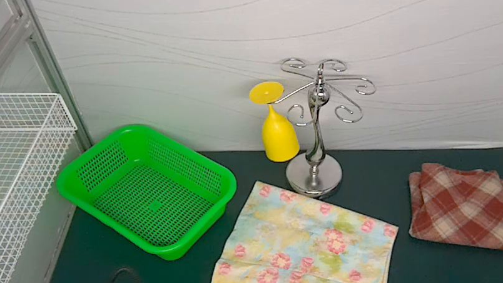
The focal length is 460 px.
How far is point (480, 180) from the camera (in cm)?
112.5
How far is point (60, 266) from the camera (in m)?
1.032
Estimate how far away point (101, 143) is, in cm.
115.2
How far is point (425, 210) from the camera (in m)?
1.062
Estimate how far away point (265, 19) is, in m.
0.959
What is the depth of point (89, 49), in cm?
102.1
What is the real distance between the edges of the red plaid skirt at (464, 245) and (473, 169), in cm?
21.5
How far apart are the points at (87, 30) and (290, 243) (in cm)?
64.7
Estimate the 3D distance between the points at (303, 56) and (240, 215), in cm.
39.9
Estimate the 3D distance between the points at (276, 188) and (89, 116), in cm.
51.6
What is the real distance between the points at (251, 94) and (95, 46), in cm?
37.1
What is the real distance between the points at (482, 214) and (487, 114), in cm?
28.2
